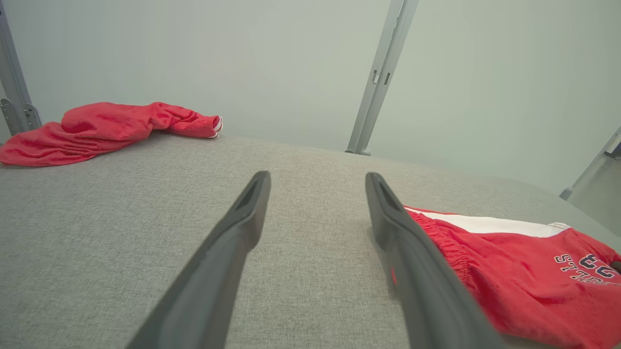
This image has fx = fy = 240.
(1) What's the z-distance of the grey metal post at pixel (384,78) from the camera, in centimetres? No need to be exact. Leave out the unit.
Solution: 71
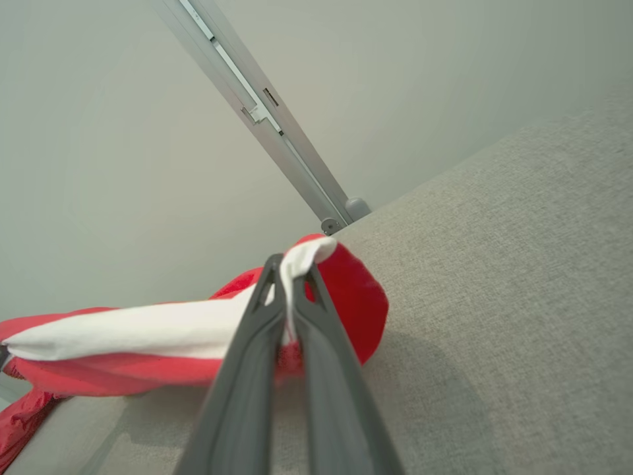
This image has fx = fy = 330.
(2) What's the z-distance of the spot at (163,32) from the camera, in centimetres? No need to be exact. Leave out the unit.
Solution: 48
